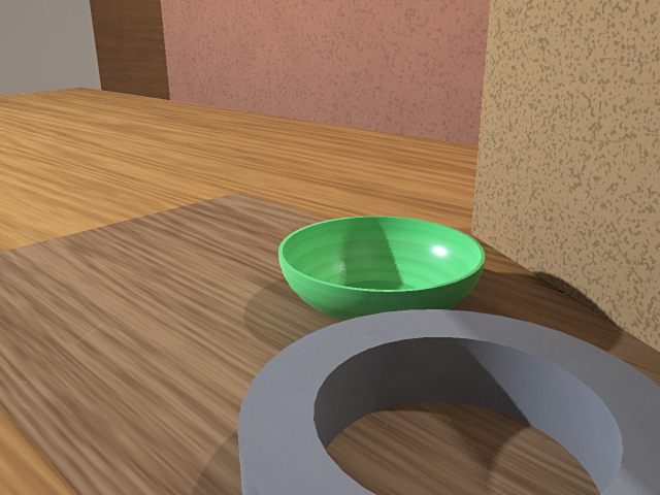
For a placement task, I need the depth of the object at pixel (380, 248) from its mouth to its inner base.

2.5 centimetres.

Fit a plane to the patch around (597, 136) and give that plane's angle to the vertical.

0 degrees.

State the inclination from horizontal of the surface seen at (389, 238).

63 degrees.

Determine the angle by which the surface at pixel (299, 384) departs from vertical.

90 degrees.

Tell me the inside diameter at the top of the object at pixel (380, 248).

8.2 centimetres.

